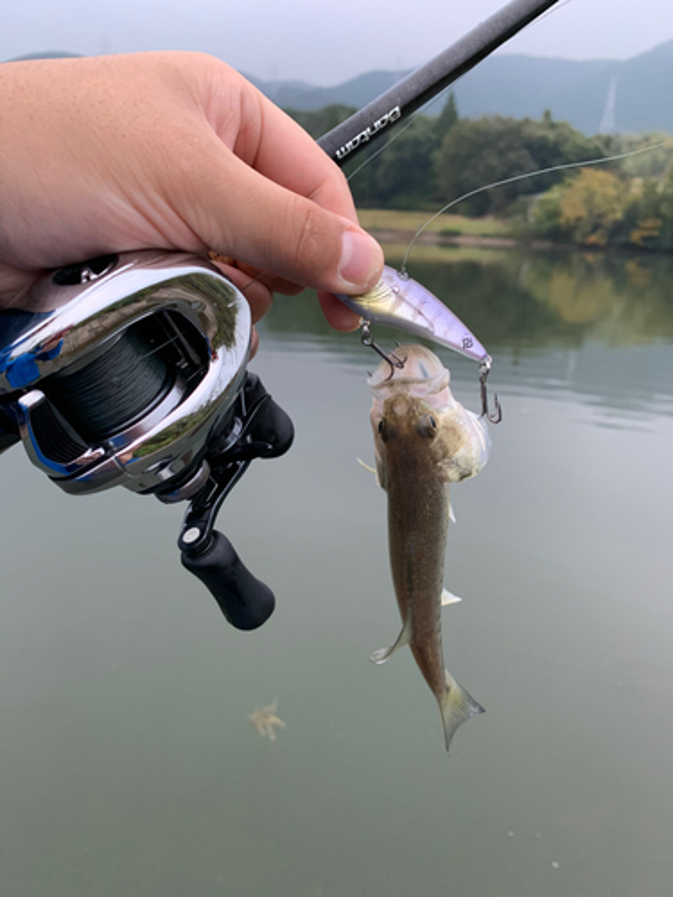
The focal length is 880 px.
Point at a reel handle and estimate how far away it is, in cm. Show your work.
Location: (230, 583)
Opposite edges: (203, 551), (264, 621)
Size in the image = sqrt((264 - 203)**2 + (621 - 551)**2) = 93 px
Real size ~ 3.2 cm
Depth = focal length * real size / size in the image = 880 * 3.2 / 93 = 30.3 cm
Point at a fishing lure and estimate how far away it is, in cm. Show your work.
Location: (419, 322)
Opposite edges: (338, 293), (501, 409)
Size in the image = sqrt((501 - 338)**2 + (409 - 293)**2) = 200 px
Real size ~ 5.8 cm
Depth = focal length * real size / size in the image = 880 * 5.8 / 200 = 25.5 cm
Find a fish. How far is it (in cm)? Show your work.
Location: (422, 506)
Opposite edges: (415, 345), (447, 750)
Size in the image = sqrt((447 - 415)**2 + (750 - 345)**2) = 406 px
Real size ~ 13.7 cm
Depth = focal length * real size / size in the image = 880 * 13.7 / 406 = 29.7 cm
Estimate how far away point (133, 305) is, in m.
0.23
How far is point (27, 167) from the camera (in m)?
0.24
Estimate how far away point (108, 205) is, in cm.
24.8
